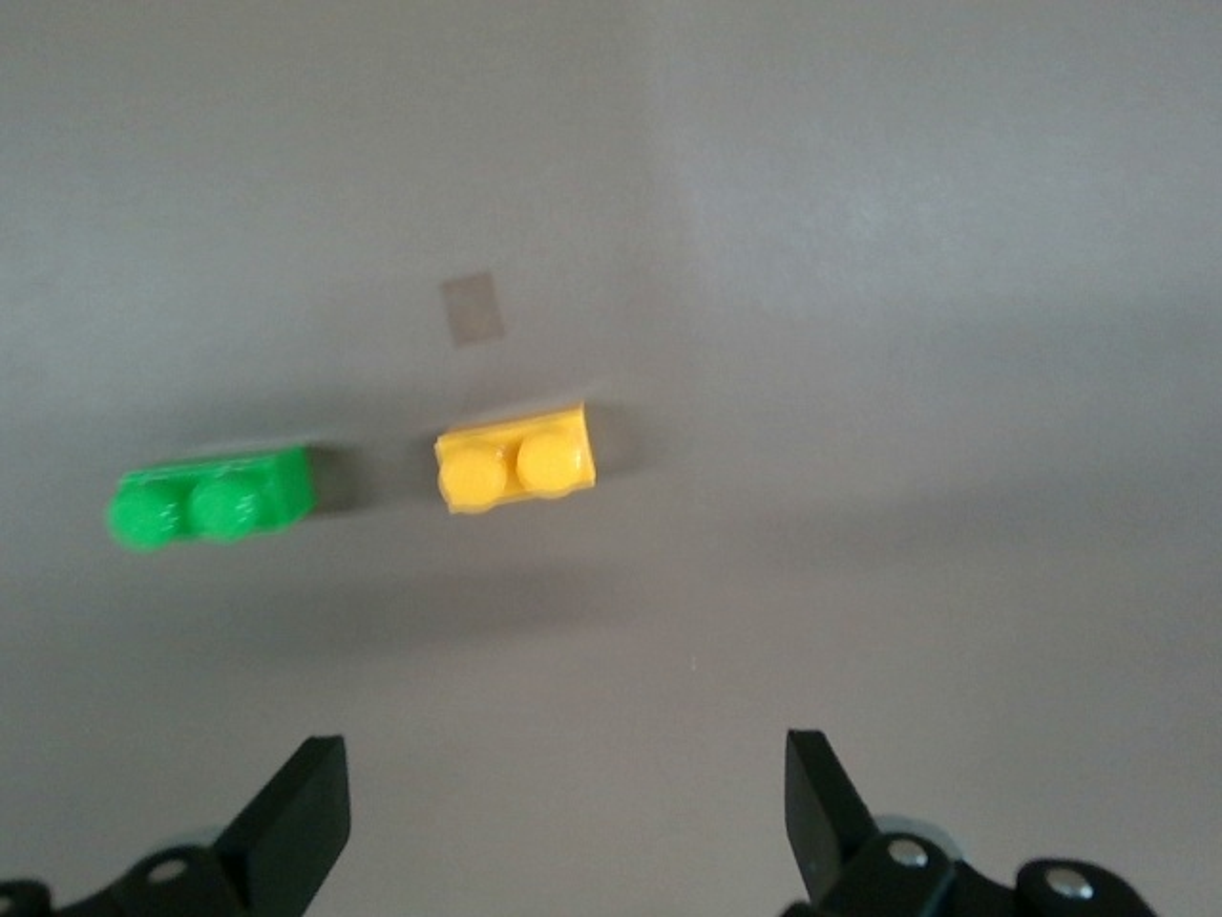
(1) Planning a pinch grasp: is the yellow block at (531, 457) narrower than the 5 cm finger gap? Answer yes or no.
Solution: yes
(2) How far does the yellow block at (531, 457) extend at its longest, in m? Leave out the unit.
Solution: 0.06
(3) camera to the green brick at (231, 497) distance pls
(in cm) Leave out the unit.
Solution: 30
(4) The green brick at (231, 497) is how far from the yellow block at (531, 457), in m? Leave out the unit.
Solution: 0.12
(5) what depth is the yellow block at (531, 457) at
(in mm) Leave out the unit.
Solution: 295
